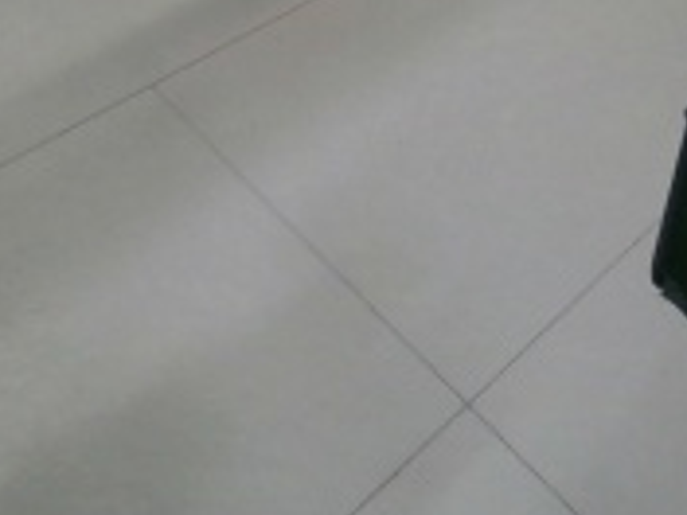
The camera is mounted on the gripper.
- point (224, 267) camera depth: 6.3in.
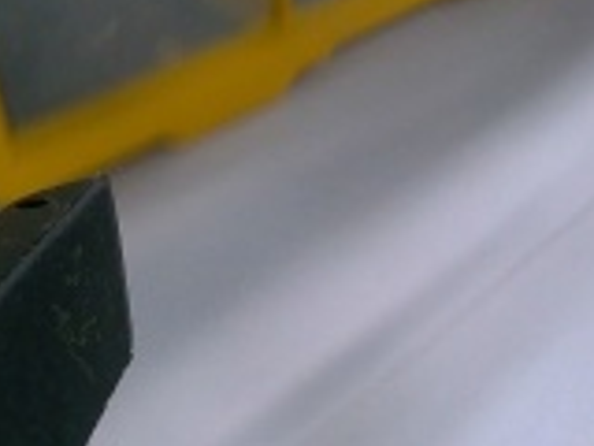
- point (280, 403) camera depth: 8.9in.
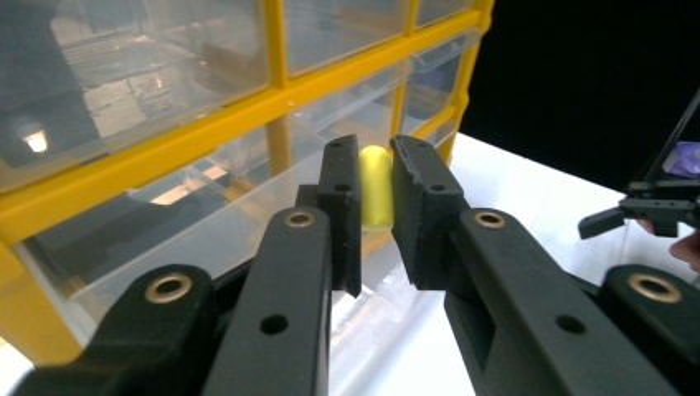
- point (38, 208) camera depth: 4.5in.
